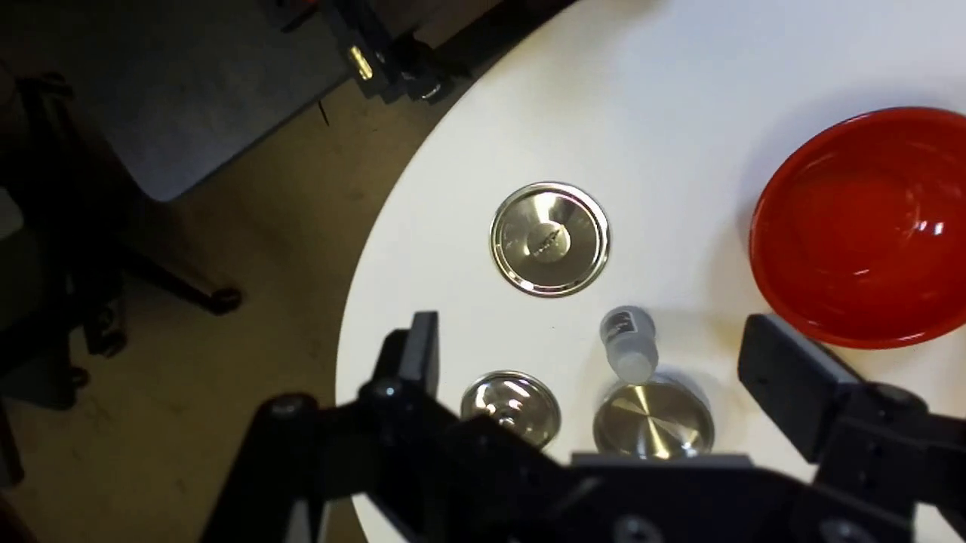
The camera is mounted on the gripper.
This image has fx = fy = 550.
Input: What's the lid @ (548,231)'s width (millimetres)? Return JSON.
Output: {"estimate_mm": 99}
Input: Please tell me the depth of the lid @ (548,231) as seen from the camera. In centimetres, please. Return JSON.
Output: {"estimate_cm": 46.3}
